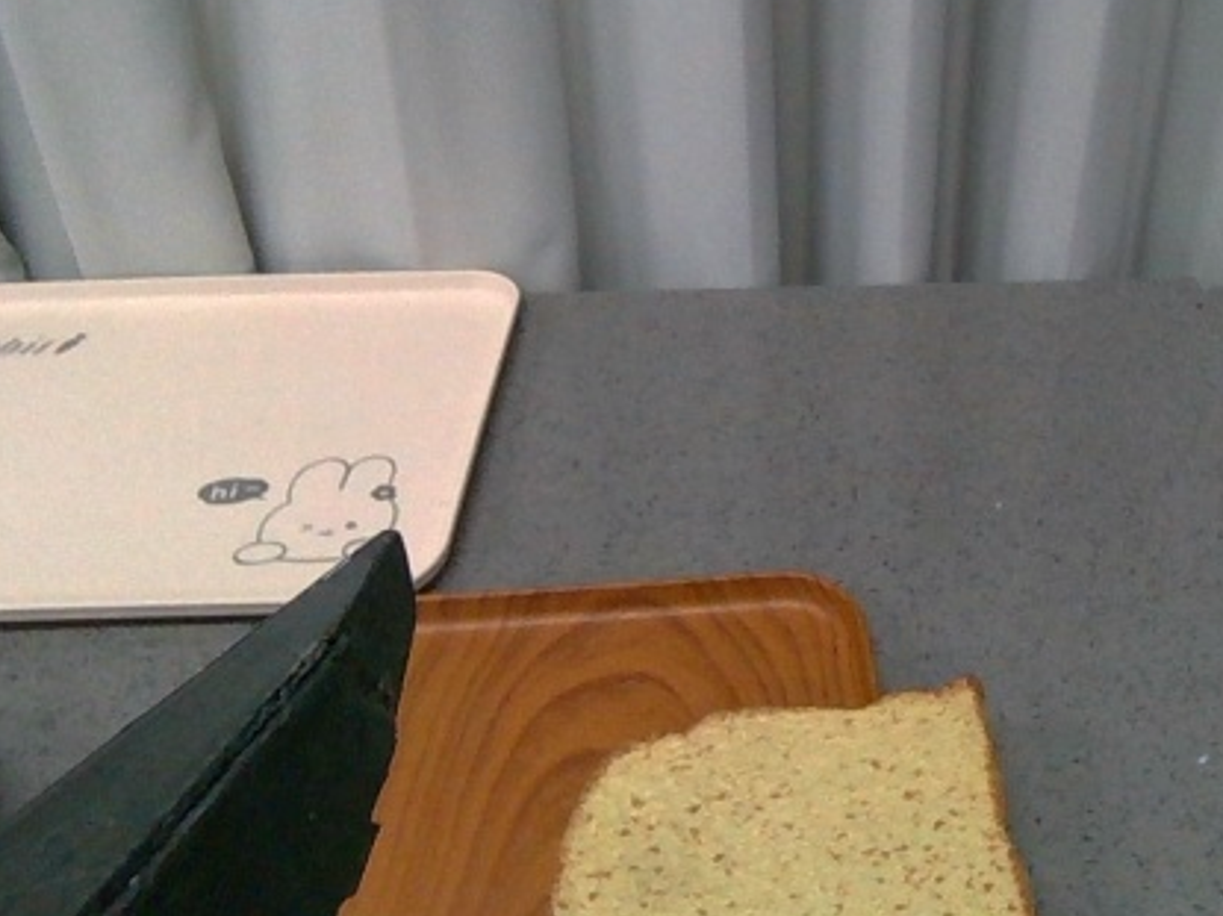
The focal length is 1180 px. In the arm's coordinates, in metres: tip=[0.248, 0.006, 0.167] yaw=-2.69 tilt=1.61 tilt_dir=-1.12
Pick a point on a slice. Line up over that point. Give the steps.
Slice: at (755, 849)
Spot straight below the gripper: below the image
Gap right in the image ≈ -0.022 m
Gap up in the image ≈ 0.164 m
Image right, in the arm's axes = (cos(yaw), sin(yaw)) = (cos(-2.69), sin(-2.69)) = (-0.900, -0.436)
Image up, in the arm's axes = (-sin(yaw), cos(yaw)) = (0.436, -0.900)
Move = gap right × image right + gap up × image up = -0.022 × (-0.900, -0.436) + 0.164 × (0.436, -0.900) = (0.091, -0.138) m
Target = tip + move = (0.248, 0.006) + (0.091, -0.138) = (0.339, -0.132) m
Length of the move = √(0.091² + (-0.138)²) = 0.165 m
Lined up before the move (within 0.02 m)? 0.165 ≥ 0.02, so no
